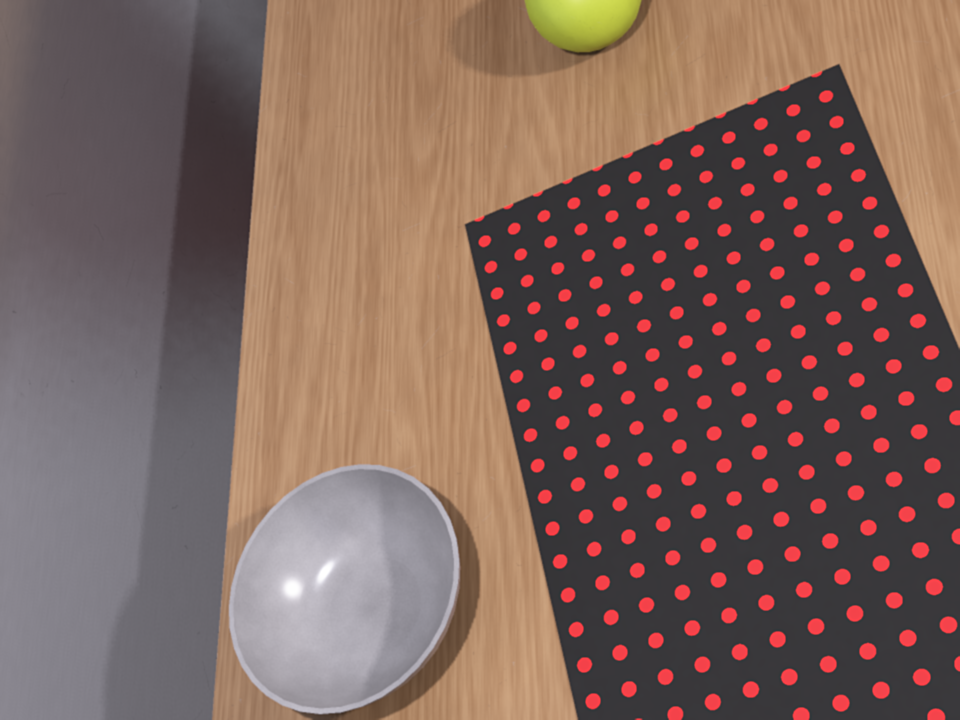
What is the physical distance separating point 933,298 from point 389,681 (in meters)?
0.374

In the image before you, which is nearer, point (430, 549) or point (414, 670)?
point (414, 670)

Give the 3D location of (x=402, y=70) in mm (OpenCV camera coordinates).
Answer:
(-55, -207, 1117)

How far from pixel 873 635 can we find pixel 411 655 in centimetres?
26.1

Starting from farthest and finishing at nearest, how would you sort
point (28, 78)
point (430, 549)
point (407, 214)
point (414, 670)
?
point (28, 78) → point (407, 214) → point (430, 549) → point (414, 670)

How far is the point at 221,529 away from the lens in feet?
4.089

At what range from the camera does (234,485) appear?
1.014 metres

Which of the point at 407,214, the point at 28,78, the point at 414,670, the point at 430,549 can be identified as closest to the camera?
the point at 414,670

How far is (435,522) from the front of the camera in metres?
0.907

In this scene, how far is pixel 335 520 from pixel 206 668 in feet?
0.994

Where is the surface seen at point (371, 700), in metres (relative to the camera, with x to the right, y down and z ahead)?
(-0.059, 0.186, 0.851)

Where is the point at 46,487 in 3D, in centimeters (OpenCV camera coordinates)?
(-29.2, 8.6, 105.1)

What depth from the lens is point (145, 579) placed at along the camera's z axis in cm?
113.6

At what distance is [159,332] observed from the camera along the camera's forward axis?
1219 millimetres

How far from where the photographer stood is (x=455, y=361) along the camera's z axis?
0.986m

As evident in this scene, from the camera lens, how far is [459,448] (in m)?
0.956

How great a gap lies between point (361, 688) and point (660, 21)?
18.78 inches

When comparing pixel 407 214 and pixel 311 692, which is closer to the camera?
pixel 311 692

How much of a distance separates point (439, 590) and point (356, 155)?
1.125 feet

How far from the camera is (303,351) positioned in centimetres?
104.0

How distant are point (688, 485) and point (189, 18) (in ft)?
2.331

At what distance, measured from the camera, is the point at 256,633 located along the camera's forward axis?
918 mm
